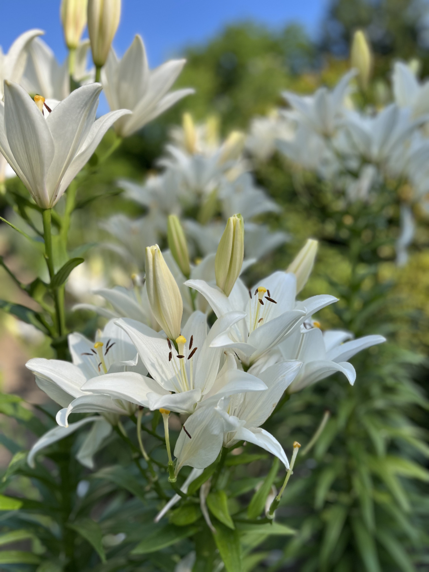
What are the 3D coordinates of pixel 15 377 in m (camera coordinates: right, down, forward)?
(-1.54, 0.71, 3.35)

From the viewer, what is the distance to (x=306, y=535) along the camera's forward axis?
127 centimetres

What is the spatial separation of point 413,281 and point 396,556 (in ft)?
4.01

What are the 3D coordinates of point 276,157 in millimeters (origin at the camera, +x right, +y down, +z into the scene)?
(346, -720, 2428)

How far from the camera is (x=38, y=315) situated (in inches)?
26.0

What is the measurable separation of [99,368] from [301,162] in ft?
3.25

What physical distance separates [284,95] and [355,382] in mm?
829

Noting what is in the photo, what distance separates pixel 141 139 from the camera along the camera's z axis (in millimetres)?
9617

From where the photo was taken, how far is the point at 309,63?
17.8 metres

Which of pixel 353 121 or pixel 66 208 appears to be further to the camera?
pixel 353 121

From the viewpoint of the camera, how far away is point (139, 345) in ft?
1.60

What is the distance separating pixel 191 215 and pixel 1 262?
84cm

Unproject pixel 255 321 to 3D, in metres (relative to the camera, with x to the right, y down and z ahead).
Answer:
(0.05, 0.05, 0.56)

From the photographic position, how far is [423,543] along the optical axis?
127cm

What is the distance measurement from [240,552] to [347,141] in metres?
1.17

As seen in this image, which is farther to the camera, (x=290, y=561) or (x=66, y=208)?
(x=290, y=561)

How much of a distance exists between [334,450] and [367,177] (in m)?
0.86

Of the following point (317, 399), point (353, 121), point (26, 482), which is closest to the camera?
point (353, 121)

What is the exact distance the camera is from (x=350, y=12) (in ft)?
57.9

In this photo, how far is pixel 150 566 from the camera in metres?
0.88

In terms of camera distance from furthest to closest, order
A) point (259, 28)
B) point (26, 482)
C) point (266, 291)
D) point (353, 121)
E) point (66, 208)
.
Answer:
point (259, 28)
point (26, 482)
point (353, 121)
point (66, 208)
point (266, 291)

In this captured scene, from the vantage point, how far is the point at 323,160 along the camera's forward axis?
4.67 feet

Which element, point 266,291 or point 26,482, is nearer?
point 266,291
